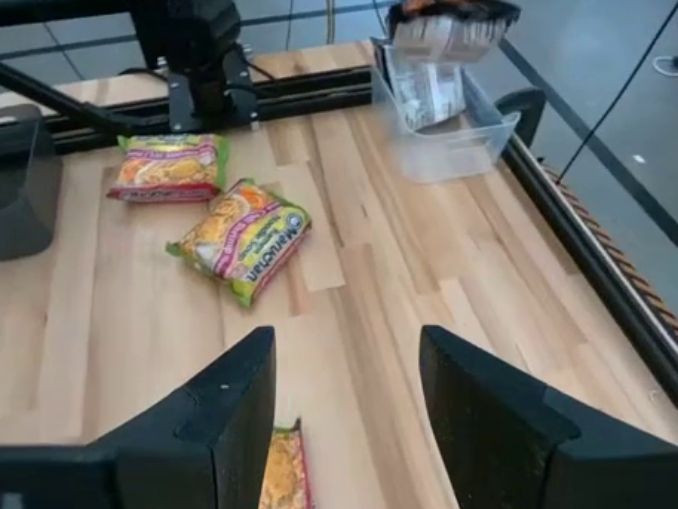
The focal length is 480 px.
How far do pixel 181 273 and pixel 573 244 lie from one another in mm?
439

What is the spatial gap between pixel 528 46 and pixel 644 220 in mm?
1246

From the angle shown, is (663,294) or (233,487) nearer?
(233,487)

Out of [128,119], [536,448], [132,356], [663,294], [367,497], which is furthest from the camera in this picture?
[663,294]

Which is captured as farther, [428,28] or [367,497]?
[428,28]

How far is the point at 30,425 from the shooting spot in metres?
0.419

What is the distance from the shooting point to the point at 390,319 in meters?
0.500

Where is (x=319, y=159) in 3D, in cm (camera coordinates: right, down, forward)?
(-2.7, -12.8, 65.3)

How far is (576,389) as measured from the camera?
458 millimetres

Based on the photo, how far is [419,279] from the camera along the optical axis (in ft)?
1.745

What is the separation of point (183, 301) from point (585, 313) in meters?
0.420

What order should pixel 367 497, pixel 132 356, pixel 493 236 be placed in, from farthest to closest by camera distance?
pixel 493 236 > pixel 132 356 > pixel 367 497

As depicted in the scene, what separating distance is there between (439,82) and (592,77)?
2.202 meters

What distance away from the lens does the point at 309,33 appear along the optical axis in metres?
2.440

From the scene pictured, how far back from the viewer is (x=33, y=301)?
50.2 cm

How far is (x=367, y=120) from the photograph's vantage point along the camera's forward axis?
70.8 centimetres

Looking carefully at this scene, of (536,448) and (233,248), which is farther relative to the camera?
(233,248)

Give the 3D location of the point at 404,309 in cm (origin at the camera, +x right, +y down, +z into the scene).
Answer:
(6.7, 5.8, 50.8)

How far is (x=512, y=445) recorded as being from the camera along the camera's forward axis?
6.8 cm

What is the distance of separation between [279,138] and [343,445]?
43.0 cm

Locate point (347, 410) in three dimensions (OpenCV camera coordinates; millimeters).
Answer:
(7, 142, 439)

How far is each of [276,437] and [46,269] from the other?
342 millimetres

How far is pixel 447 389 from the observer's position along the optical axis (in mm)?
89
